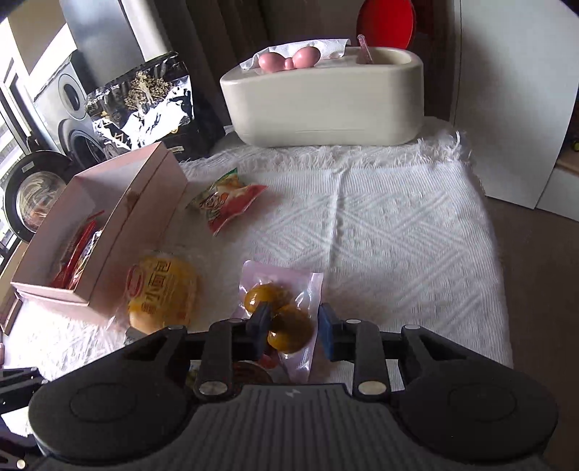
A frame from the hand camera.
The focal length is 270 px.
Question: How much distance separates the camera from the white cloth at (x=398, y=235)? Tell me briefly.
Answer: Roughly 20.8 cm.

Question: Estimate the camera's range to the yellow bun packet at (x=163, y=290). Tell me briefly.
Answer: Approximately 18.1 cm.

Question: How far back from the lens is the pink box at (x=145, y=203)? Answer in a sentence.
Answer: I'd say 23.8 cm.

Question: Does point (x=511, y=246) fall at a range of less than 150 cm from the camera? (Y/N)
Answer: Y.

